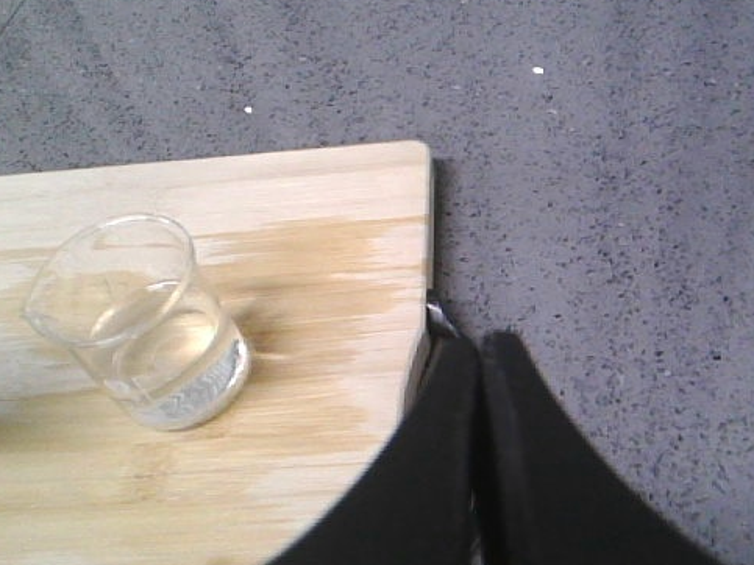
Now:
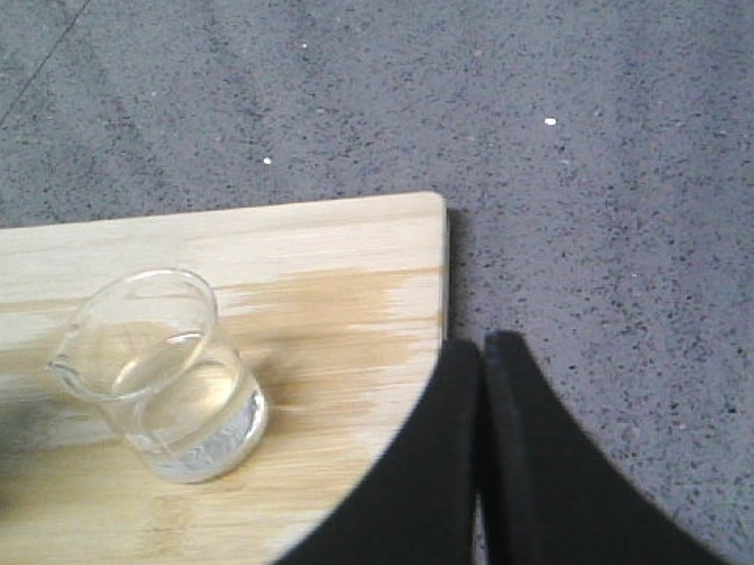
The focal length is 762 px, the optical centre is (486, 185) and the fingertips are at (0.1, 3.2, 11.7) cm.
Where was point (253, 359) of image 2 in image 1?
[235, 308]
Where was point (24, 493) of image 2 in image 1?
[2, 441]
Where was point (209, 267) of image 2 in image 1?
[190, 216]
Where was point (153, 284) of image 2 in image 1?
[130, 233]
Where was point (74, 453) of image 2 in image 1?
[53, 401]
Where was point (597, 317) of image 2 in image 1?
[583, 266]
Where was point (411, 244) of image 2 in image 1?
[396, 193]
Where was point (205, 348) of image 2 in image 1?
[183, 296]
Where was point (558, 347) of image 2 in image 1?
[543, 295]
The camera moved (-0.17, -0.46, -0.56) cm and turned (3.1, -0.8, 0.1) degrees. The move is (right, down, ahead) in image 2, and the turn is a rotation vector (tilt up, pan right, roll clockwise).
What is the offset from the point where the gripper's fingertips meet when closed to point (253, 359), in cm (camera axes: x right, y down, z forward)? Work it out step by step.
Match in image 1: (235, 308)
Lens distortion: small
Without the rotation = (235, 308) rotated by (-3.1, 0.8, -0.1) degrees = (244, 350)
Disparity in x = 244 - 253 = -9 px, too small to triangulate
Depth by eye ≈ 29.6 cm
Right of the camera = (x - centre x) * depth / focal length = (253 - 486) * 29.6 / 762 = -9.1 cm
Down from the camera = (y - centre y) * depth / focal length = (359 - 185) * 29.6 / 762 = 6.8 cm
From the fingertips = (right, down, depth) - fingertips = (-9.1, 6.8, 29.6) - (0.1, 3.2, 11.7) = (-9.2, 3.6, 17.9) cm
Would closing now pinch that exact spot? no
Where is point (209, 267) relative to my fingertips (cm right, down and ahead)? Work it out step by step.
Match in image 1: (190, 216)
Lens distortion: small
Without the rotation = (190, 216) rotated by (-3.1, 0.8, -0.1) degrees = (201, 258)
Disparity in y = 258 - 267 = -9 px, too small to triangulate
Depth by eye ≈ 33.6 cm
Right of the camera = (x - centre x) * depth / focal length = (209 - 486) * 33.6 / 762 = -12.2 cm
Down from the camera = (y - centre y) * depth / focal length = (267 - 185) * 33.6 / 762 = 3.6 cm
From the fingertips = (right, down, depth) - fingertips = (-12.2, 3.6, 33.6) - (0.1, 3.2, 11.7) = (-12.3, 0.4, 21.9) cm
Would closing now pinch that exact spot? no
